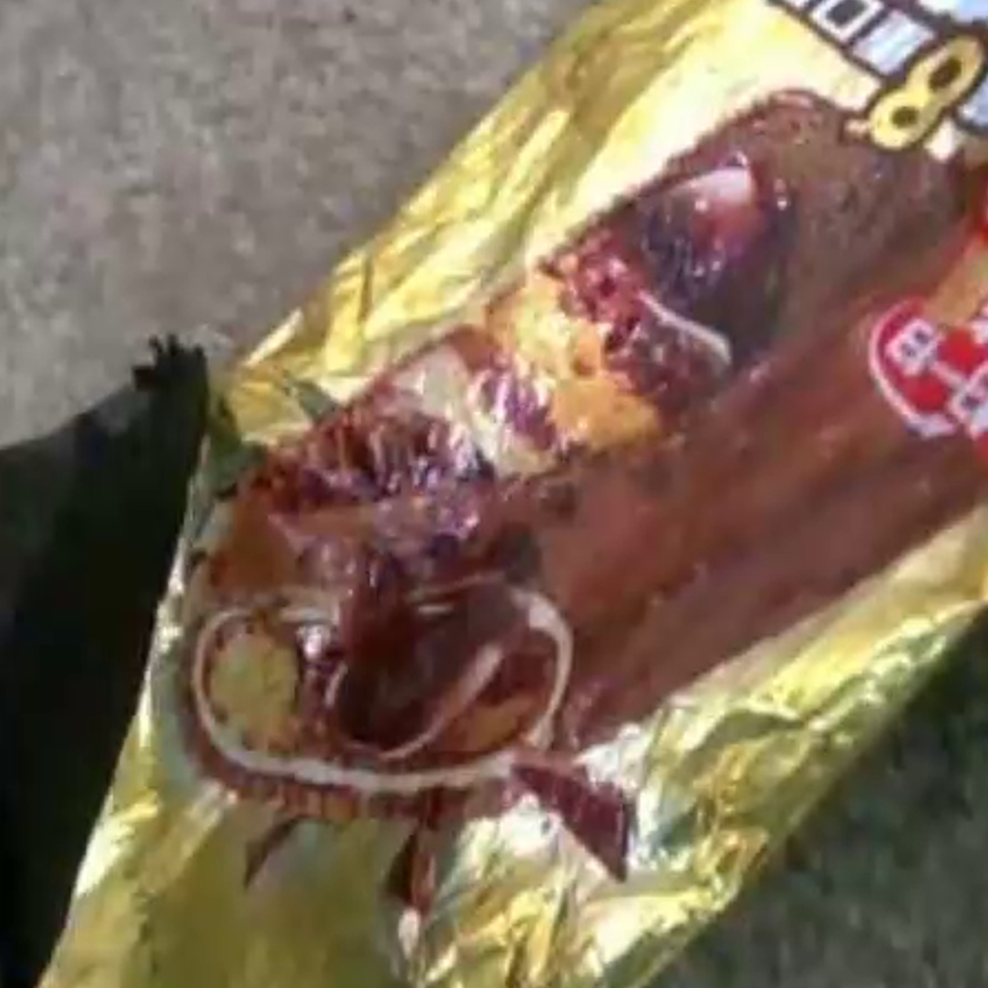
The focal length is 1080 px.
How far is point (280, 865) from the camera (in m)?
0.110
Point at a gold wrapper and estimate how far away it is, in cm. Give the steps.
Position in the image: (628, 477)
Endpoints: (390, 223), (912, 693)
Span in pixels = √((912 - 390)² + (693 - 223)²) = 702 px
Actual span ≈ 6.8 cm
Distance = focal length · actual span / span in pixels = 1080 · 6.8 / 702 = 10.5 cm
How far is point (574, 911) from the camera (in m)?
0.099
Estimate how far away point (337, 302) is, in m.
0.127
